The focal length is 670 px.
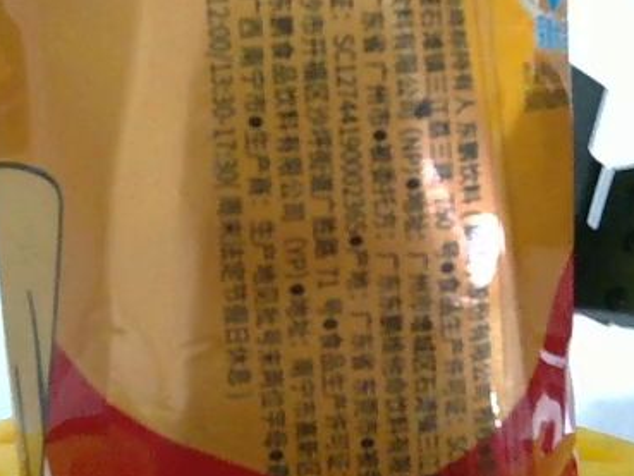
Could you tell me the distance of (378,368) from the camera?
0.059 metres

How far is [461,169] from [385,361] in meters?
0.018

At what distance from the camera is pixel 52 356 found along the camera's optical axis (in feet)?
0.201

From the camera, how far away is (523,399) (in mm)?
61

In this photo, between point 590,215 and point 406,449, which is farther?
point 590,215

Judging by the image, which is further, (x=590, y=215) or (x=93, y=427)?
(x=590, y=215)

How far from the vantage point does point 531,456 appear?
6.2 cm

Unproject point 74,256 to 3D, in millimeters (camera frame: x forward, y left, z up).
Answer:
(60, 22, -2)

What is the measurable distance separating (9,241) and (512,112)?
0.162 feet

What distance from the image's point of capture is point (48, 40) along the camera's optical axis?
2.37 inches

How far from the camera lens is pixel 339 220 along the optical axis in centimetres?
5.9

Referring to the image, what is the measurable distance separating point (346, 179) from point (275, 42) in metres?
0.014

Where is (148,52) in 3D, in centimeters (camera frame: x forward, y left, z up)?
(5.8, 1.5, 1.6)

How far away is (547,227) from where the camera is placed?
0.065 metres

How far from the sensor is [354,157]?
5.9cm

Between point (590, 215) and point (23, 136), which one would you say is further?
point (590, 215)

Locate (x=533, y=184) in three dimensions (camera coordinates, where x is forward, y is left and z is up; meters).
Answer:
(0.064, -0.021, 0.005)

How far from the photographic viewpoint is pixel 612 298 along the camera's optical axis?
0.166m

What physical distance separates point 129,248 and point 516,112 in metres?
0.037

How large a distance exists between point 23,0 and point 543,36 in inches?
1.92

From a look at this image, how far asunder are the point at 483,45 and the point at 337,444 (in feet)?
0.125
